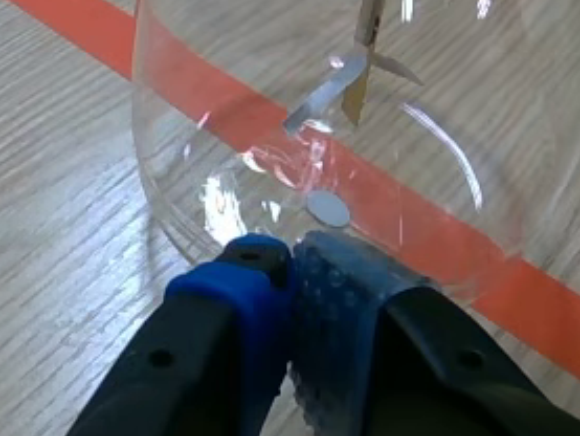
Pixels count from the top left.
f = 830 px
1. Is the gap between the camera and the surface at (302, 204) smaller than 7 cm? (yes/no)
no
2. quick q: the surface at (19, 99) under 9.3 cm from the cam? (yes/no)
no
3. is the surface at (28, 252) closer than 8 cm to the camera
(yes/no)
no
